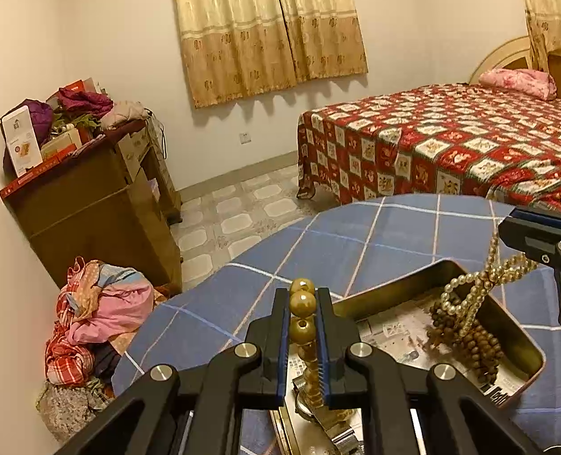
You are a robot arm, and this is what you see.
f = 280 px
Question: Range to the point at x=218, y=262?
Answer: 142.4 cm.

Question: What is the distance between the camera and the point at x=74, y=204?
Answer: 86.0 cm.

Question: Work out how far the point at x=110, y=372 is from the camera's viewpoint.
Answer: 75.8 cm.

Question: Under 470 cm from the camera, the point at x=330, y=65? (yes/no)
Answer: Yes.

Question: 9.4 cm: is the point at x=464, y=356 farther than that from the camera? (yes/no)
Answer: Yes.

